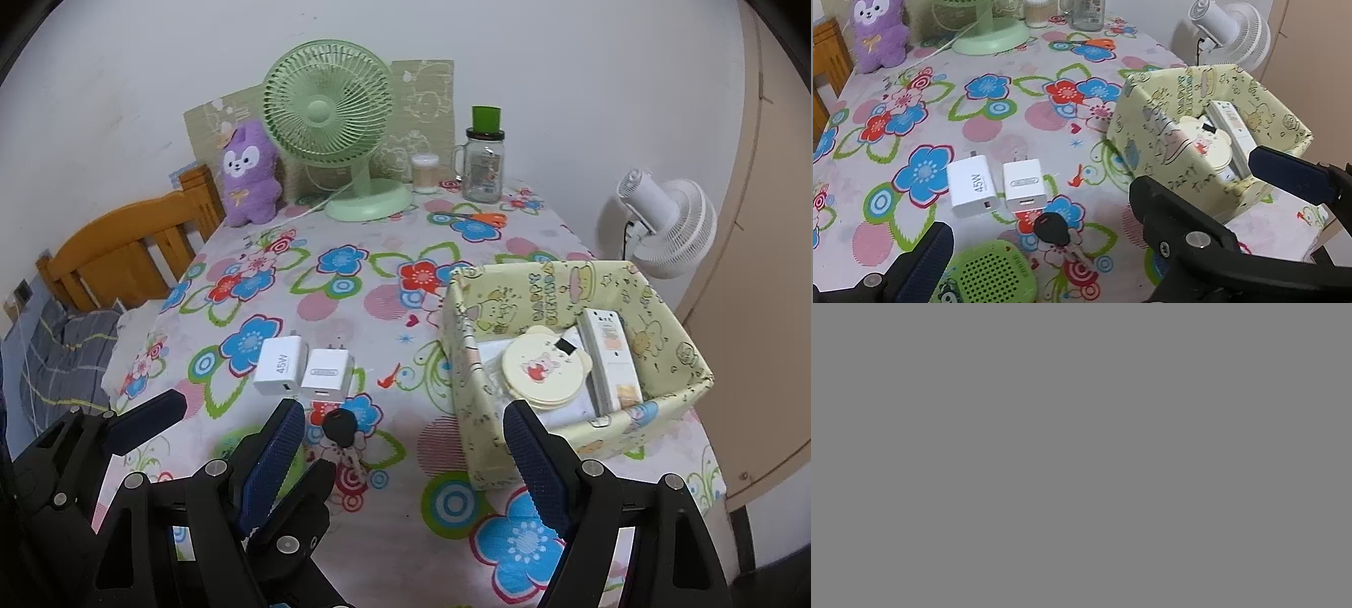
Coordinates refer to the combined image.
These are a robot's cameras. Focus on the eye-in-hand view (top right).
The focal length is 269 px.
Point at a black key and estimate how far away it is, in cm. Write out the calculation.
Location: (1053, 227)
Opposite edges: (1033, 229), (1068, 229)
Apparent span = 1068 - 1033 = 35 px
True span ≈ 3.3 cm
Depth = focal length · true span / apparent span = 269 · 3.3 / 35 = 25.4 cm
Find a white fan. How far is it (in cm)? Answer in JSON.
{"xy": [1235, 35], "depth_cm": 63.3}
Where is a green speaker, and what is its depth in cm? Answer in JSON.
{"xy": [985, 285], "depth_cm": 20.2}
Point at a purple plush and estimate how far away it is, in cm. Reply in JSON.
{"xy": [878, 22], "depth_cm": 42.0}
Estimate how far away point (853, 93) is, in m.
0.429
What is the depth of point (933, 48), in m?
0.533
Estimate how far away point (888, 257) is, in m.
0.220
